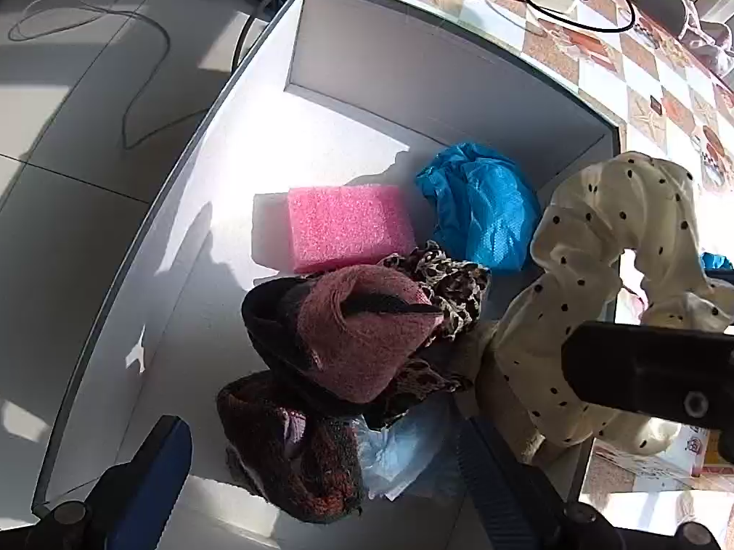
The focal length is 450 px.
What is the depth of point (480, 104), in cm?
24.9
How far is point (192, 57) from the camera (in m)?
0.91
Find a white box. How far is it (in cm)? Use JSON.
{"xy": [356, 85], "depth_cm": 27.3}
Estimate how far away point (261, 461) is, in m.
0.17
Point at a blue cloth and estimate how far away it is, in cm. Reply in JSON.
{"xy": [486, 206], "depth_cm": 22.1}
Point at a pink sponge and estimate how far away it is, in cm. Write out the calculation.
Pixel: (340, 226)
Opposite edges: (291, 232), (409, 218)
Apparent size = √((409 - 291)² + (232 - 218)²) = 119 px
True size ≈ 7.0 cm
Distance = focal length · true size / apparent size = 450 · 7.0 / 119 = 26.5 cm
